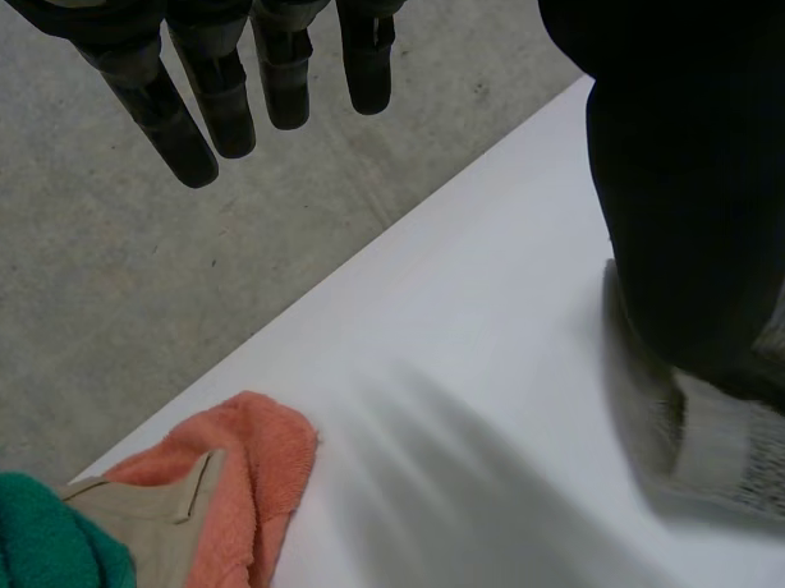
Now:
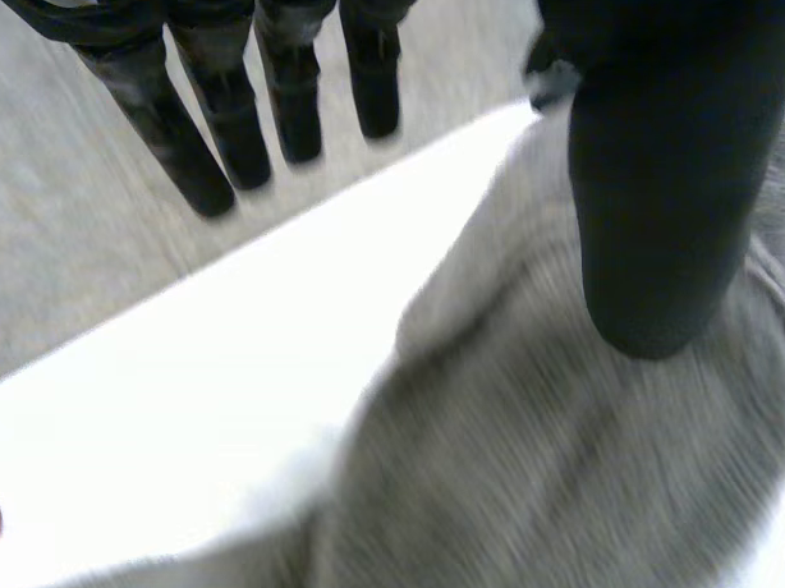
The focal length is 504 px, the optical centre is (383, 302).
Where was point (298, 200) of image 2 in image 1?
[483, 134]
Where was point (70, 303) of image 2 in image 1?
[297, 261]
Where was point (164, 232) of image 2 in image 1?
[365, 184]
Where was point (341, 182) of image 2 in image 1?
[524, 108]
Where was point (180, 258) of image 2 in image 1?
[381, 208]
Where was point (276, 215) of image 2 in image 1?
[464, 153]
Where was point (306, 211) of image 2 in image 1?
[492, 144]
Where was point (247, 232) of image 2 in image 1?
[439, 174]
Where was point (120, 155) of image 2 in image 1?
[322, 116]
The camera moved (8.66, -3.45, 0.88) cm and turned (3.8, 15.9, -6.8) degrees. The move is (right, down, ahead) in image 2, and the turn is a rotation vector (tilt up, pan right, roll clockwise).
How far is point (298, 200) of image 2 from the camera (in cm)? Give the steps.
Match in image 1: (483, 134)
Lens distortion: small
With the camera's turn undone = (483, 134) rotated by (-3.8, -15.9, 6.8) degrees = (358, 178)
Parallax in x = 358 − 298 = 60 px
Pixels from centre = 358 − 383 = -25 px
Depth = (focal length × move right − pixels from centre × move ahead) ÷ parallax = (504 × 8.66 − (-25) × 0.88) ÷ 60 = (4364.64 − (-22)) ÷ 60 = 4386.64 ÷ 60 = 73.1 cm
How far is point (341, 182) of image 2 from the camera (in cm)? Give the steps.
Match in image 1: (524, 108)
Lens distortion: small
With the camera's turn undone = (524, 108) rotated by (-3.8, -15.9, 6.8) degrees = (398, 162)
Parallax in x = 398 − 341 = 57 px
Pixels from centre = 398 − 383 = 15 px
Depth = (focal length × move right − pixels from centre × move ahead) ÷ parallax = (504 × 8.66 − 15 × 0.88) ÷ 57 = (4364.64 − 13.2) ÷ 57 = 4351.44 ÷ 57 = 76.3 cm
